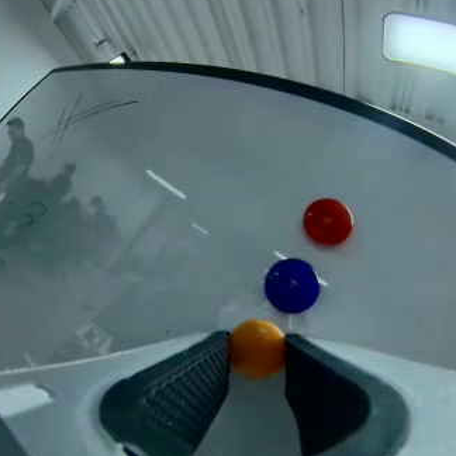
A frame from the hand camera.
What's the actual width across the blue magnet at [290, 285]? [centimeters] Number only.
2.8
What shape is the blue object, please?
Round
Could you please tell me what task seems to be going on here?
The gripper seems to be placing a small orange object on, or taking it from, a glossy white board.
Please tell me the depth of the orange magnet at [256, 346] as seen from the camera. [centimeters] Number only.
9.8
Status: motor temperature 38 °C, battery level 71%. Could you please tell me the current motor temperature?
38 °C
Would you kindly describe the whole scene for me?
A dark two-fingered gripper holds an orange object near a glossy white surface, with a red and a blue object on it. Some dark pen marks and the reflections of people can be seen on the left of the surface. Behind it are a ribbed pale ceiling or wall and a bright light panel.
